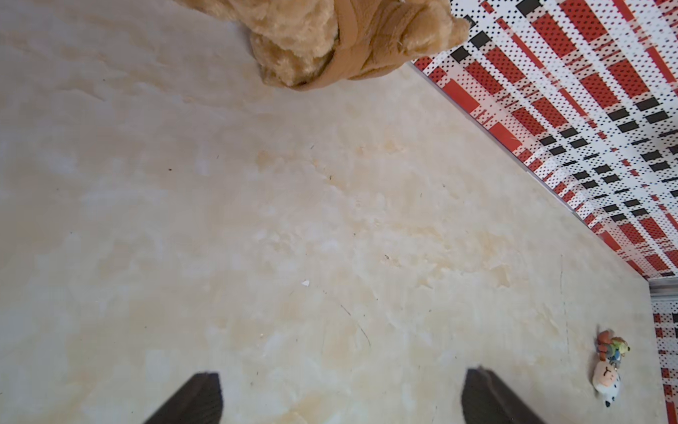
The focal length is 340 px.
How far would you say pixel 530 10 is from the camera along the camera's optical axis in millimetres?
407

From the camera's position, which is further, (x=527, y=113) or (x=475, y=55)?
(x=527, y=113)

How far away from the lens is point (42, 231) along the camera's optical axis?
0.214 metres

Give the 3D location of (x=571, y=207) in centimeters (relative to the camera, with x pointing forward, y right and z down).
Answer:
(66.8, 46.1, -0.9)

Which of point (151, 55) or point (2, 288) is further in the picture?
point (151, 55)

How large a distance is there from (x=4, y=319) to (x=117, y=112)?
0.464 ft

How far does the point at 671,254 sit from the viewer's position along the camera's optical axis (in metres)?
0.715

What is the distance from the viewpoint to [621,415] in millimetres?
563

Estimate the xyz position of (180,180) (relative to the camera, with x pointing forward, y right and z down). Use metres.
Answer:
(0.266, -0.125, -0.023)

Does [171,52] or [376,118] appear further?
[376,118]

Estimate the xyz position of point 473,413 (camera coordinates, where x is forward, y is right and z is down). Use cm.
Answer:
(9.1, 3.5, 4.9)

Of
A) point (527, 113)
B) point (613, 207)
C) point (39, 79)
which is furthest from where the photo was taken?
point (613, 207)

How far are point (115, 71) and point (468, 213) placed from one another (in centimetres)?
41.8

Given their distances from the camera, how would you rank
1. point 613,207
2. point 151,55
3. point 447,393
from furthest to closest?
point 613,207 → point 447,393 → point 151,55

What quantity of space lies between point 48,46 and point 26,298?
0.163 metres

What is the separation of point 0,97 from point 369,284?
12.27 inches

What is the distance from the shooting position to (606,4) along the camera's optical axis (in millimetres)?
376

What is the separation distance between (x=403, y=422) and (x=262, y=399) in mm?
144

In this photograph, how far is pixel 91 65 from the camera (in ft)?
0.815

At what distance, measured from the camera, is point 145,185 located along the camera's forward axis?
9.89 inches

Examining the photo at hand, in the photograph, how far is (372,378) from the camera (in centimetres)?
31.8

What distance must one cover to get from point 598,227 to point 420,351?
0.588m

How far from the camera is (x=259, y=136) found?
1.023 ft
